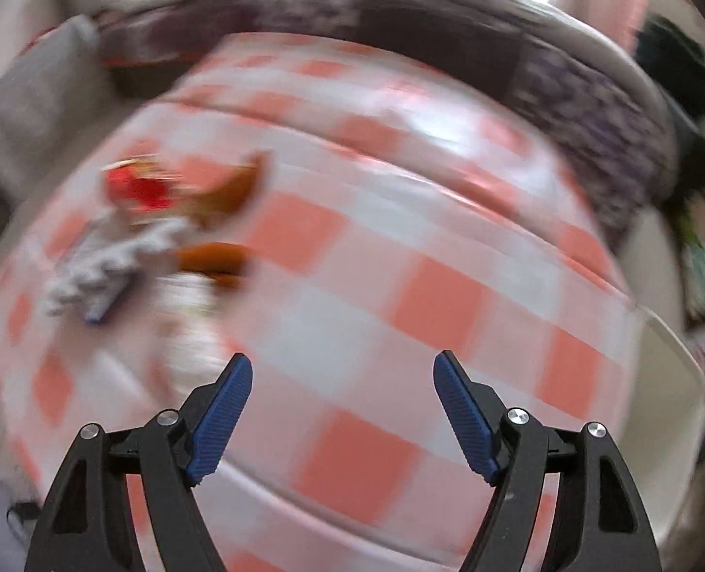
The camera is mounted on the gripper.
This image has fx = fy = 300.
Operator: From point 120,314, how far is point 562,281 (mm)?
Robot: 337 mm
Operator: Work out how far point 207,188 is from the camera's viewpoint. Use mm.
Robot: 220 mm
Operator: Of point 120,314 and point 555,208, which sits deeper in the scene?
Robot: Point 555,208
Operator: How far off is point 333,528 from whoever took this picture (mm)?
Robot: 126 mm
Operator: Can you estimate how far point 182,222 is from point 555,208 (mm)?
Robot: 316 mm
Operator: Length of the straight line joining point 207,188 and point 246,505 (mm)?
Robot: 235 mm
